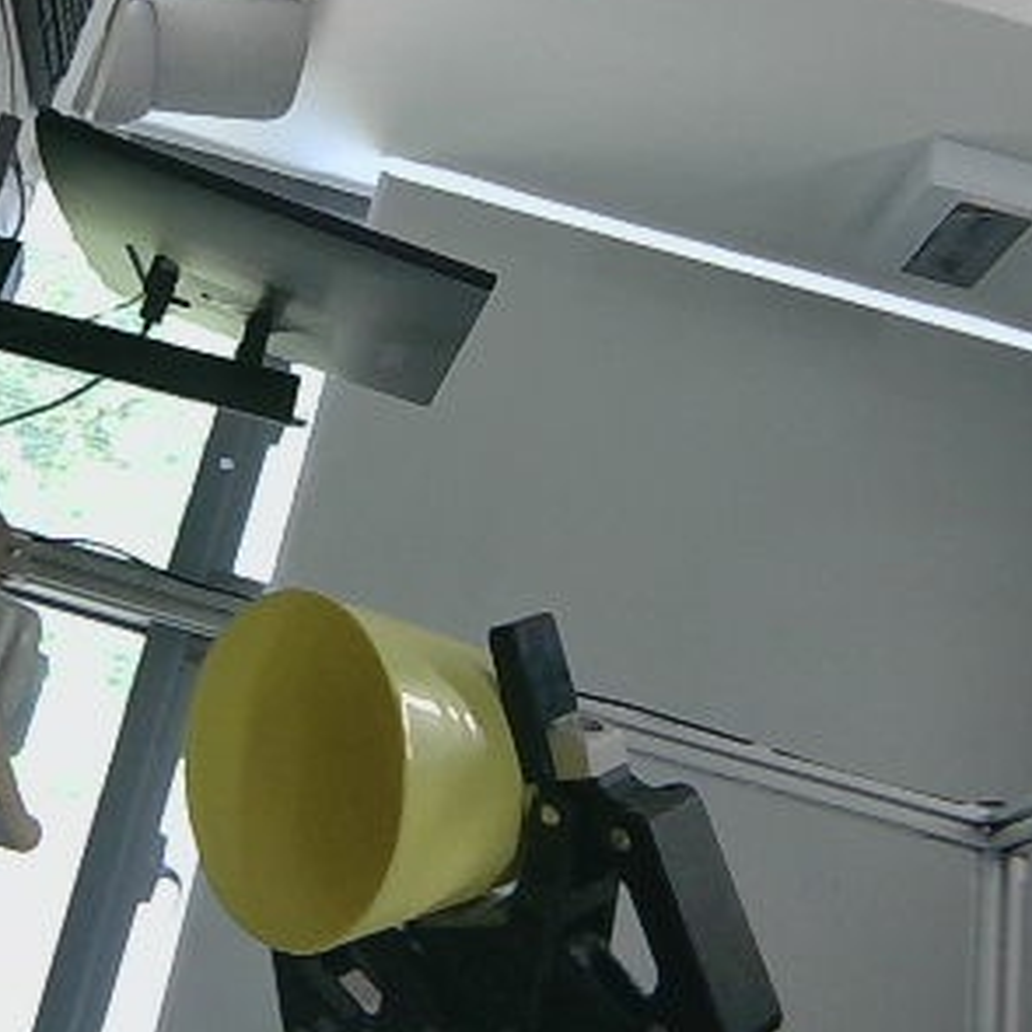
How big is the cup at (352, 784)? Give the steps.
Real size ≈ 9.0 cm
Endpoints: (293, 590), (396, 925)
Apparent size = √((396 − 293)² + (925 − 590)²) = 350 px
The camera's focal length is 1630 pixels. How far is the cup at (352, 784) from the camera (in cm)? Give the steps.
Distance = focal length × real size ÷ apparent size = 1630 × 9.0 ÷ 350 = 41.9 cm
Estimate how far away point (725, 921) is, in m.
0.413
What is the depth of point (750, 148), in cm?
274.0
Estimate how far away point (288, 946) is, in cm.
41.0
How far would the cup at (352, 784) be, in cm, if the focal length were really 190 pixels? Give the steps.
Distance = focal length × real size ÷ apparent size = 190 × 9.0 ÷ 350 = 4.9 cm
